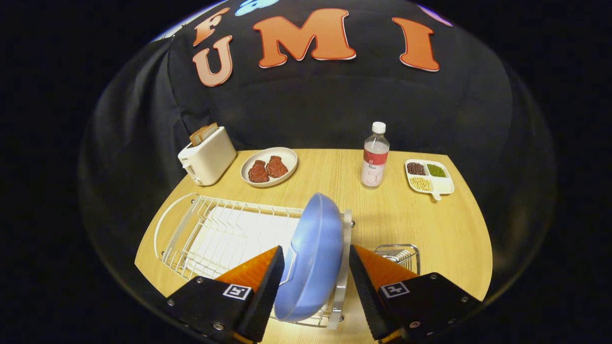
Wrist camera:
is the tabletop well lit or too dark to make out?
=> well lit
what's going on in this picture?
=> a gripper is over a wooden table with a blue dish by a wire rack, plus a toaster, a bowl of food, a bottle and a divided dish, in front of a dark curtain with letters on it.
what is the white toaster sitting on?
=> the wooden table
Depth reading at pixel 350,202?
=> 36.3 centimetres
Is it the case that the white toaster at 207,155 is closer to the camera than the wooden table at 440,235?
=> no
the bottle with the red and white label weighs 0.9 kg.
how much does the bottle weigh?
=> 0.9 kg
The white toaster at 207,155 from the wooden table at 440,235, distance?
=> 67.6 centimetres
